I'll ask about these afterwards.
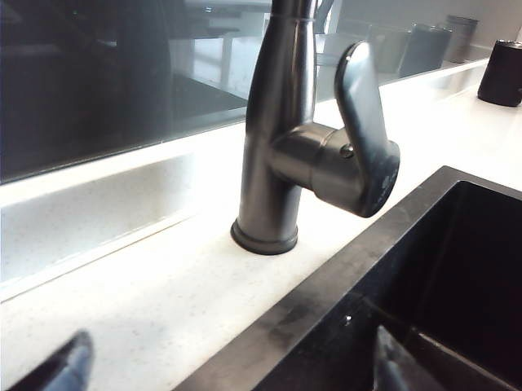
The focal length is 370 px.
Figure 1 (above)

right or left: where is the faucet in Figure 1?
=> Right
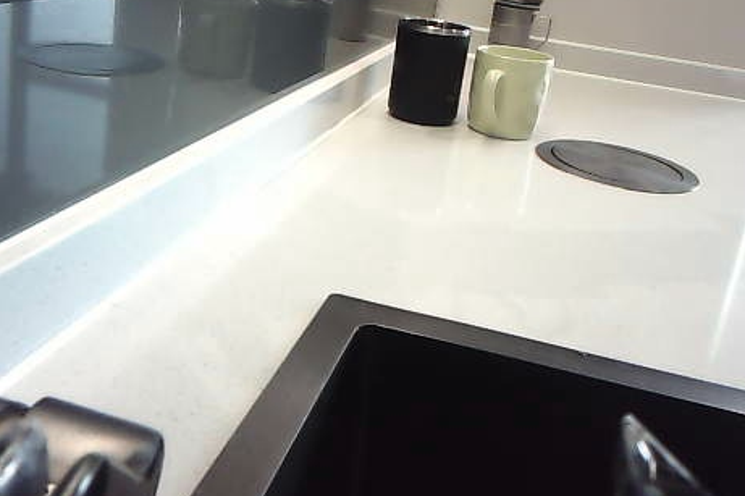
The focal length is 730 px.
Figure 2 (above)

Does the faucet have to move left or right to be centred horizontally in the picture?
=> Right
